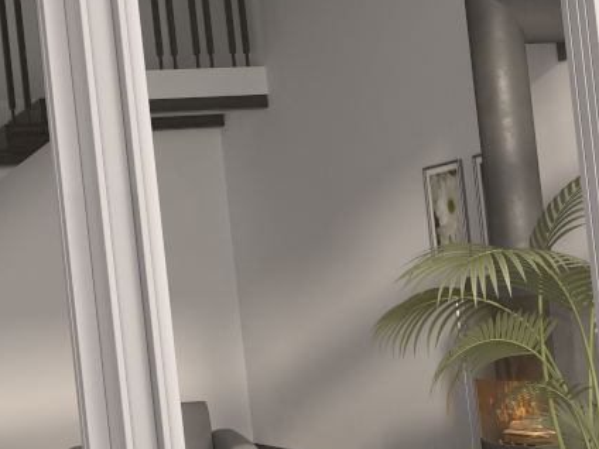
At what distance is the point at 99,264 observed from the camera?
3.11 metres

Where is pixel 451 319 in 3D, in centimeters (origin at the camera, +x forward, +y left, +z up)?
(770, -92, -58)

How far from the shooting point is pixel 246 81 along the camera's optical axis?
9.69 metres

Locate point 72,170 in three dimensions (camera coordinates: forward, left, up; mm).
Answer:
(3170, 579, 139)

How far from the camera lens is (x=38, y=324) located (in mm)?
9800

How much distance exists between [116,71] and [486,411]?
3844 millimetres

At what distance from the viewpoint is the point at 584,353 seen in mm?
5768

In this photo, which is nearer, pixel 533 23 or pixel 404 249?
pixel 533 23

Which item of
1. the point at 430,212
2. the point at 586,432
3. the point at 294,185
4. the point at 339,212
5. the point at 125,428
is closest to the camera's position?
the point at 125,428

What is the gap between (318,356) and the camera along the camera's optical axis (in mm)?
9322

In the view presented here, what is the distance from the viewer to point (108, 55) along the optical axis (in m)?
3.16

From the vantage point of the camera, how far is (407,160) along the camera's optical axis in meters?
8.02

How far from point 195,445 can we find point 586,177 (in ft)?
11.0

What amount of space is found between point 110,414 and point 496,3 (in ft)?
11.9

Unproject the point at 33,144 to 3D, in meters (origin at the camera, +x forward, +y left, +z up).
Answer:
(8.91, 1.91, 0.57)

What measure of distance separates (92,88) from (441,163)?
189 inches

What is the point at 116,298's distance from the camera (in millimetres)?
3056

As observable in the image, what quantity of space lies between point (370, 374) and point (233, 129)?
273 cm

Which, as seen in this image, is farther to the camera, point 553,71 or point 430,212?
point 430,212

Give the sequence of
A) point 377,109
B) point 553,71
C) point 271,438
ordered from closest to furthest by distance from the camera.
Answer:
point 553,71
point 377,109
point 271,438

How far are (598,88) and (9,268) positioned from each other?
6.72 meters

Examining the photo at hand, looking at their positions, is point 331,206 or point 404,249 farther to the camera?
point 331,206

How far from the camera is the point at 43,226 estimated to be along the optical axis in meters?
9.89
